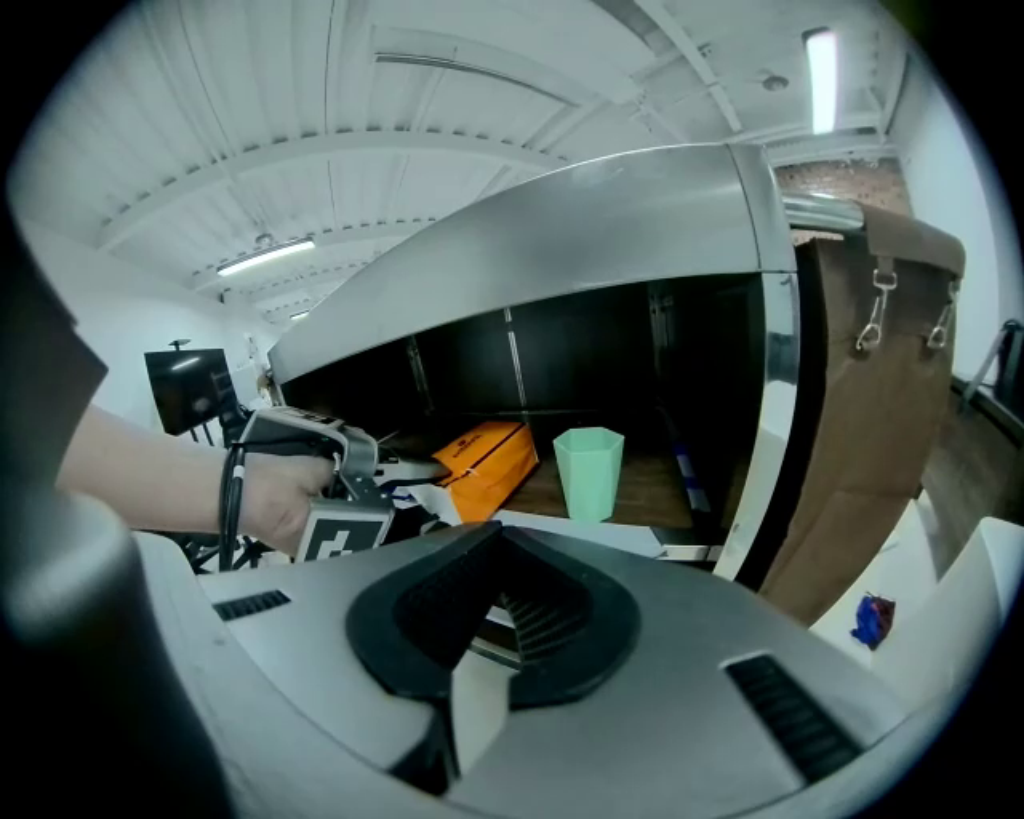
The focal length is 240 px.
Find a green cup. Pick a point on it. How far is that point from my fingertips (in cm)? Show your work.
Where the fingertips would meet: at (492, 520), depth ≈ 10.7 cm
Green cup: at (589, 472), depth ≈ 22.3 cm
Forward = object depth - fingertip depth = 22.3 - 10.7 = 11.6 cm
Right of the fingertips ≈ 8.7 cm
Down from the fingertips ≈ 1.1 cm
Total distance = √(forward² + right² + down²) = √(11.6² + 8.7² + 1.1²) = 14.5 cm
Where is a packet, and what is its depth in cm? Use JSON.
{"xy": [479, 456], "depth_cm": 29.0}
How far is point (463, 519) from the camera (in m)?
0.242
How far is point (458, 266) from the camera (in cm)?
15.4
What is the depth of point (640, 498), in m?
0.262
